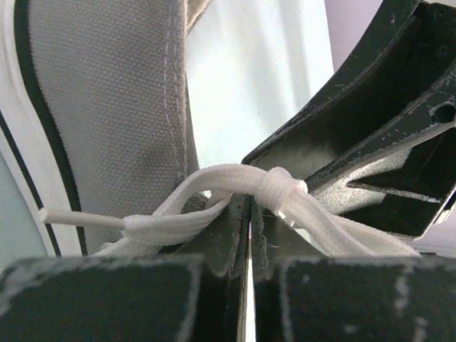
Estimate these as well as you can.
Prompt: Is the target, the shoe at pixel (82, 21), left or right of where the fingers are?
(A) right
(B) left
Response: B

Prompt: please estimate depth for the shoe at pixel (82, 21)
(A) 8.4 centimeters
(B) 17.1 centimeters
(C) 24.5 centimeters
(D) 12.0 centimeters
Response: A

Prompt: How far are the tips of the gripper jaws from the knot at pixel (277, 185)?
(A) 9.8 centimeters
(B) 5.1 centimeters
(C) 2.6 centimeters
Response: B

